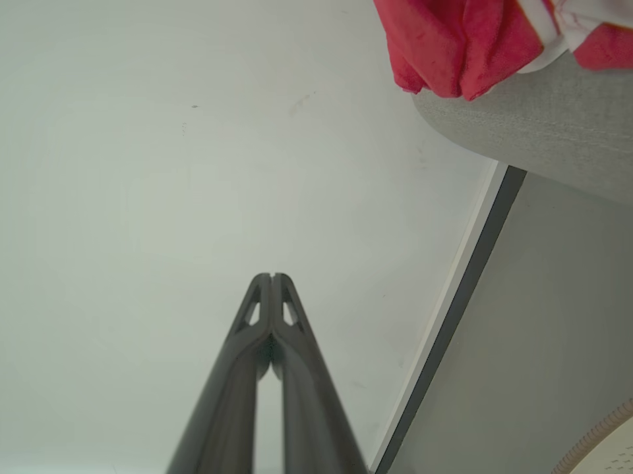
<question>please estimate depth for the spot at <483, 301>
[a] 73.1 in [b] 17.8 in [c] 28.5 in [d] 45.6 in</question>
<answer>[c]</answer>
<question>nearer the camera? the spot at <82, 290> or the spot at <433, 315>
[a] the spot at <82, 290> [b] the spot at <433, 315></question>
<answer>[a]</answer>
<question>distance from camera to the spot at <156, 451>?
[a] 58.0 in [b] 107.5 in [c] 31.3 in [d] 199.2 in</question>
<answer>[c]</answer>
<question>Distance between the spot at <82, 290> and the spot at <483, 301> please
[a] 47.8 in [b] 23.1 in [c] 33.2 in [d] 68.8 in</question>
<answer>[c]</answer>
<question>Where along the depth axis is the spot at <458, 180>, counting from the camera?
[a] 13.2 in [b] 25.4 in</question>
<answer>[b]</answer>
<question>Find the depth of the spot at <80, 273>.
[a] 22.4 in [b] 14.0 in [c] 8.8 in [d] 35.7 in</question>
<answer>[a]</answer>
<question>What distance separates the spot at <60, 261> from the camera?
[a] 21.7 in [b] 58.3 in [c] 35.6 in</question>
<answer>[a]</answer>
